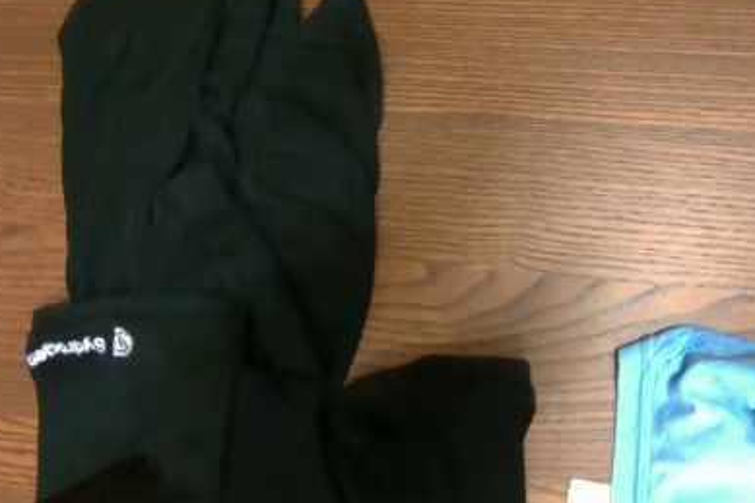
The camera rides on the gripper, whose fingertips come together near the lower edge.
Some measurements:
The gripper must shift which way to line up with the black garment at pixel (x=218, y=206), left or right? left
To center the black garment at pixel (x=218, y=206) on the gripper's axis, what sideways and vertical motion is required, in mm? 141 to the left, 54 down
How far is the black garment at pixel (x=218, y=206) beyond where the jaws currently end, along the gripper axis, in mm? 261
